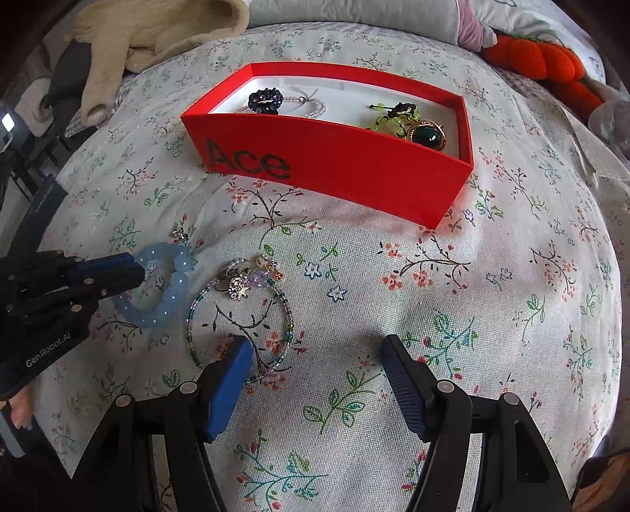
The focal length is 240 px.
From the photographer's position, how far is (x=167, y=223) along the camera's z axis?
158 millimetres

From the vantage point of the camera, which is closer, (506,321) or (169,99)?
(506,321)

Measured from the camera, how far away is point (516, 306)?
110 millimetres

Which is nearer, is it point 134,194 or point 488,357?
point 488,357

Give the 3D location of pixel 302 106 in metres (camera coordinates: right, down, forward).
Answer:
(-0.010, -0.122, 0.142)

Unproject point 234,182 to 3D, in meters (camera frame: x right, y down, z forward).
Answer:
(-0.059, -0.069, 0.160)

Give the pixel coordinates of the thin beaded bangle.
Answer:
(252, 299)

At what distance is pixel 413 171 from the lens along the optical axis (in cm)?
10.5

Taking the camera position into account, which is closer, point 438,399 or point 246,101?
point 438,399

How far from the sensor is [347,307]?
122 millimetres

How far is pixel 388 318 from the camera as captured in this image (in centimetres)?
11.8

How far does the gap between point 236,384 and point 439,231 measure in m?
0.14

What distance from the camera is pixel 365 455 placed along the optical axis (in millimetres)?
89

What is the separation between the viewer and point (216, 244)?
13.7 centimetres

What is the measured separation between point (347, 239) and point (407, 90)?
0.13m

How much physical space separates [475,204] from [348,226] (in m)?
0.10

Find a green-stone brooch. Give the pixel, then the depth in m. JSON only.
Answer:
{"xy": [427, 136], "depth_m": 0.105}

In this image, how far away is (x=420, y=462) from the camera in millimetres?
85

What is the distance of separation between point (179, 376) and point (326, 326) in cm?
8.3
